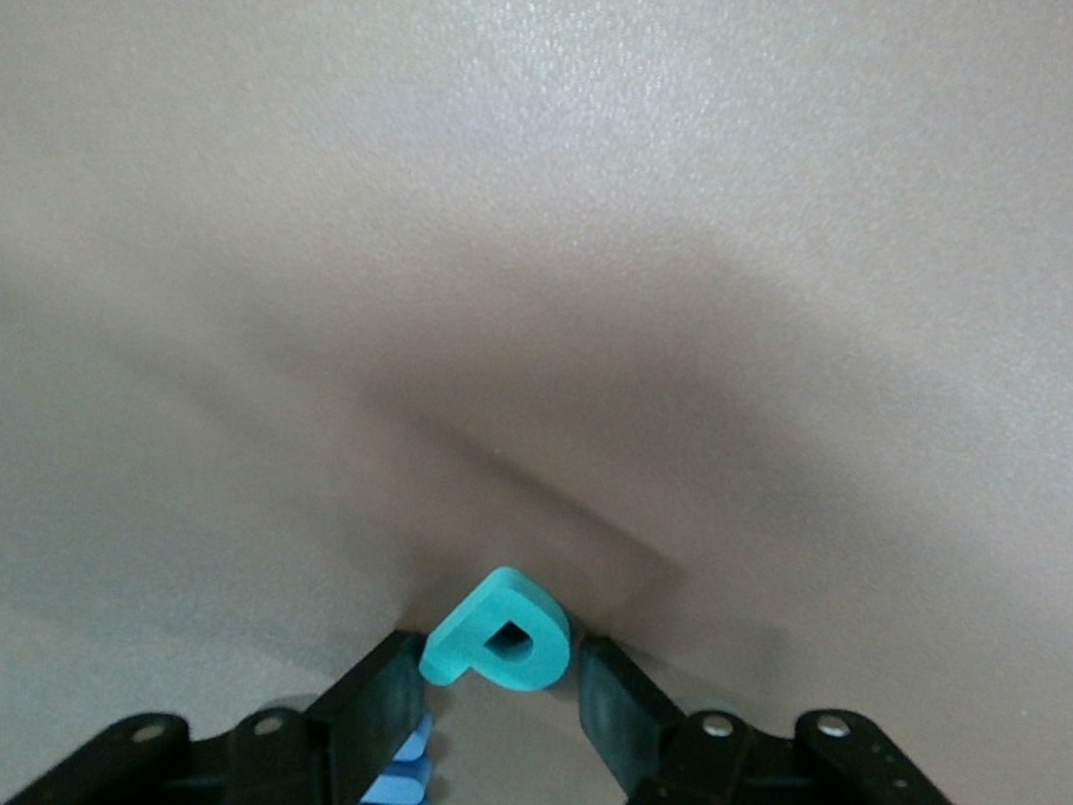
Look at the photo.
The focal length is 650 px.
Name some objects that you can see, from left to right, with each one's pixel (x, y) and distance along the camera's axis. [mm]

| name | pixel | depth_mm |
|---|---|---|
| blue foam piece | [414, 747] | 151 |
| blue foam piece | [508, 629] | 146 |

